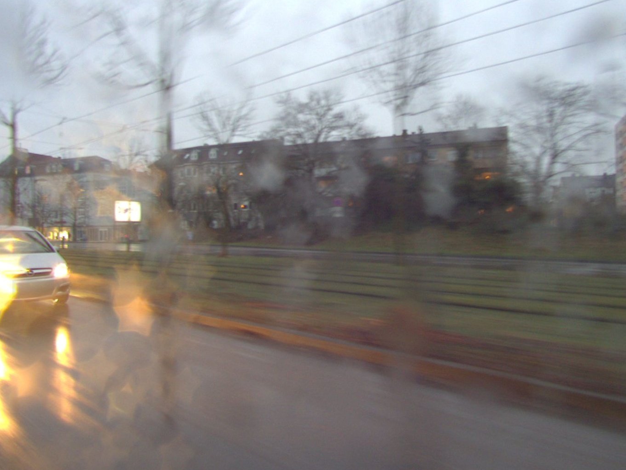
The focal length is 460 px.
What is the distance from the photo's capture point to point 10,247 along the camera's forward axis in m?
9.32

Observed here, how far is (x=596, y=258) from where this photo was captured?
19.8 m

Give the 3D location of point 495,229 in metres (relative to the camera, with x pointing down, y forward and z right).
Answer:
(-0.35, 26.27, 10.54)

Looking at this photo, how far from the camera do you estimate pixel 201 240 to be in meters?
49.9

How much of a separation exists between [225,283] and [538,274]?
9.11m

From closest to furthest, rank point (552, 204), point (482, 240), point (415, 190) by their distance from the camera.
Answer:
point (482, 240) < point (552, 204) < point (415, 190)

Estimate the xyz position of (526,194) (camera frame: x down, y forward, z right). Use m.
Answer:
(-2.40, 27.92, 13.18)

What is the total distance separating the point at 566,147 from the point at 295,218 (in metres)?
22.6

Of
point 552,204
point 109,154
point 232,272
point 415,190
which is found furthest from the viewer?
point 415,190

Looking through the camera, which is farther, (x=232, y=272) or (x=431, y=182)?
(x=431, y=182)

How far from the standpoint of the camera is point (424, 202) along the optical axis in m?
30.9

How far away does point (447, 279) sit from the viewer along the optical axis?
1260cm

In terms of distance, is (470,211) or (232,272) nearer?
(232,272)

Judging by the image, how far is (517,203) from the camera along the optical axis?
2896 centimetres

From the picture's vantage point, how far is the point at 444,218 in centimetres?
2977

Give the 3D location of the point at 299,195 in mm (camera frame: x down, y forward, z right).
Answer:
(-3862, 45814, -1324)

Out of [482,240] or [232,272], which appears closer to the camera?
[232,272]

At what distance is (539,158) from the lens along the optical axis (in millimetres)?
34865

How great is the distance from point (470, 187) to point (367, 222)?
8.06 metres

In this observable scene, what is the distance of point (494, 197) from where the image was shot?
28546 millimetres

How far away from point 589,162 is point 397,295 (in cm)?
3110

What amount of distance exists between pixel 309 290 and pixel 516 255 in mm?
15769

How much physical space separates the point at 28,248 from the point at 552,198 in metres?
25.5
